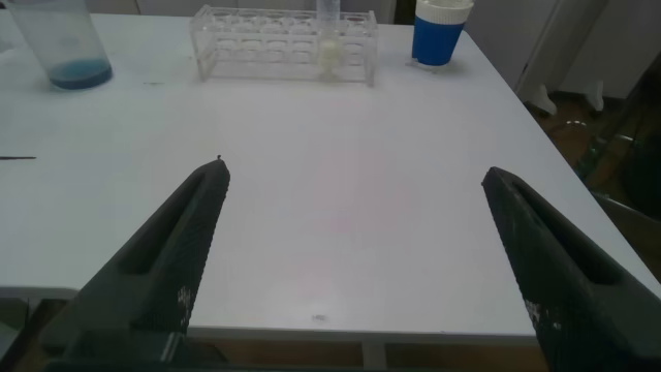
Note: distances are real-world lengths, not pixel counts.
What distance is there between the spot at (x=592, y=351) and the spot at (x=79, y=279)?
approx. 0.298 m
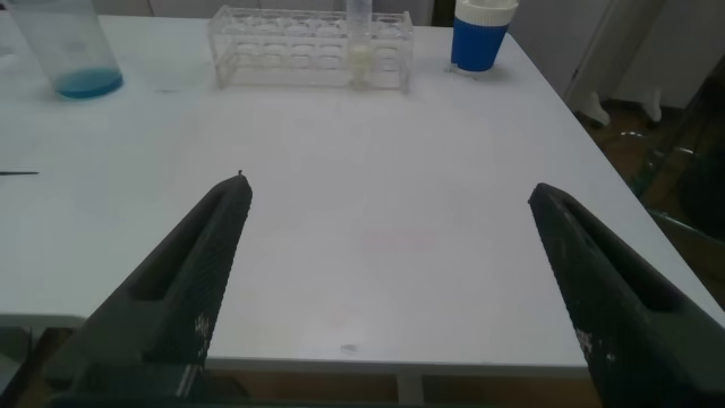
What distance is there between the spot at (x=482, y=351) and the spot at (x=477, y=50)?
approx. 0.393 m
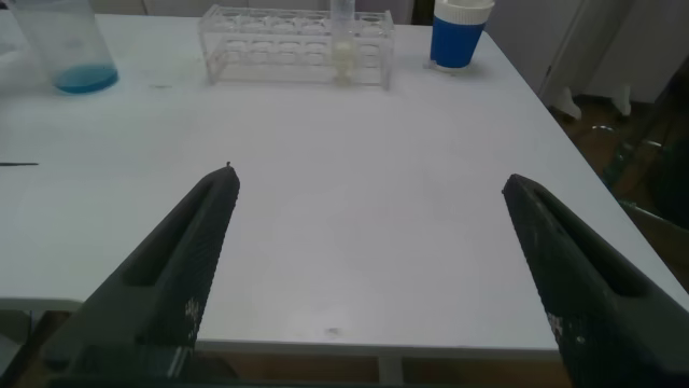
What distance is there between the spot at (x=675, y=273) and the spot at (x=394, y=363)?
approx. 1.362 m
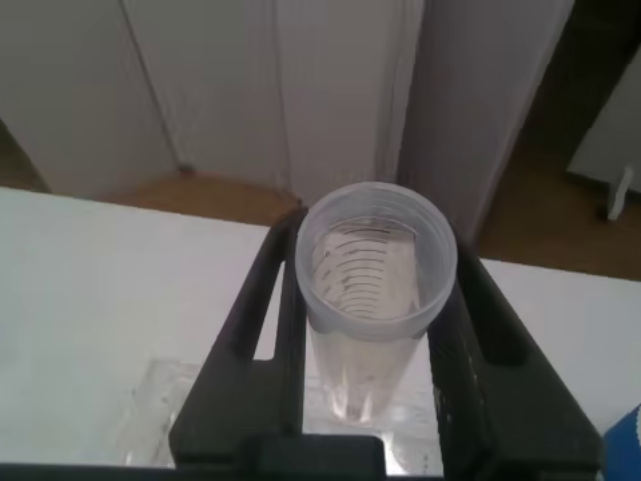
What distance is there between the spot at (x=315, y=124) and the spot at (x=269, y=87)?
approx. 0.178 m
